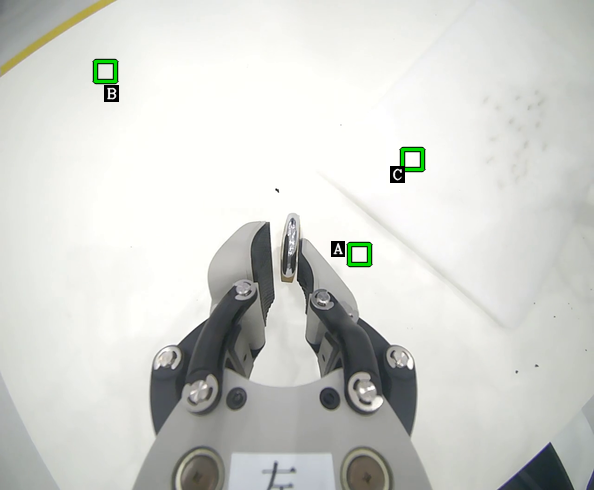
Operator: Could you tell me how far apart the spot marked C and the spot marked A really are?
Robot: 9.3 cm
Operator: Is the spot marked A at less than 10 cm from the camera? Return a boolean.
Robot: false
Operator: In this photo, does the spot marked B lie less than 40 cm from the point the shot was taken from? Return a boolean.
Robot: true
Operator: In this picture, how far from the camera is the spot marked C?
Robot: 18.2 cm
